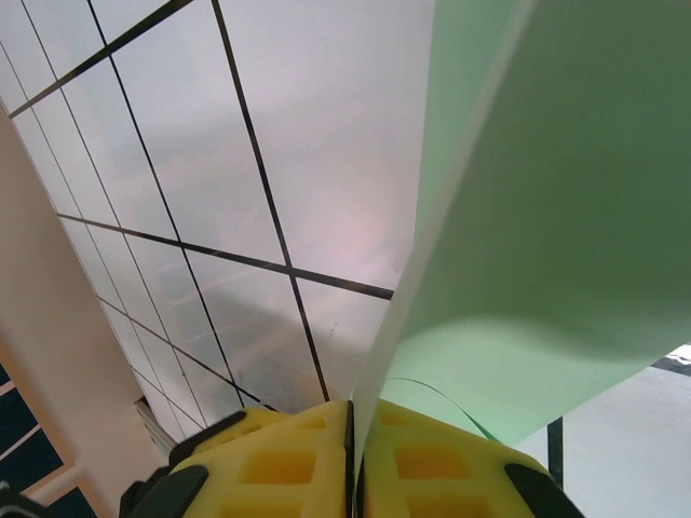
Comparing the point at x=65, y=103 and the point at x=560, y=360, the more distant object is the point at x=65, y=103.
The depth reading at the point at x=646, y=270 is 81 mm.
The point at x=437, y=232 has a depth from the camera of 109 mm.
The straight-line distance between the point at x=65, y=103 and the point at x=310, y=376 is 243 mm.
